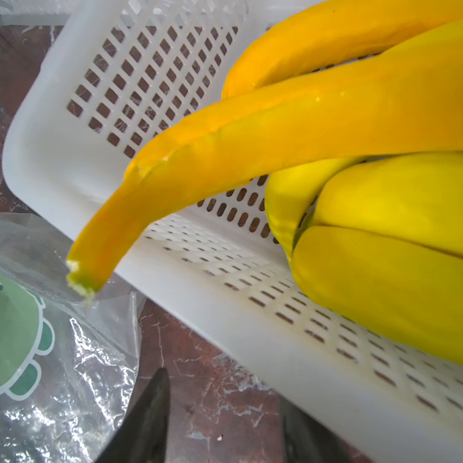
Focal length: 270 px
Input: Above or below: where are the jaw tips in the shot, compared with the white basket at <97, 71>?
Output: The jaw tips appear below the white basket at <97, 71> in the shot.
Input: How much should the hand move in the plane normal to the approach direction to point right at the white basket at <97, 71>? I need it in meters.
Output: It's 0.079 meters left and 0.095 meters up in the gripper's frame.
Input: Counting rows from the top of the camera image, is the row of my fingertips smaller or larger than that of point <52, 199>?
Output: The row number is larger for the fingertips.
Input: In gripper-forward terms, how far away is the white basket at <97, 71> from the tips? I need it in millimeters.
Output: I'd say 126 millimeters.
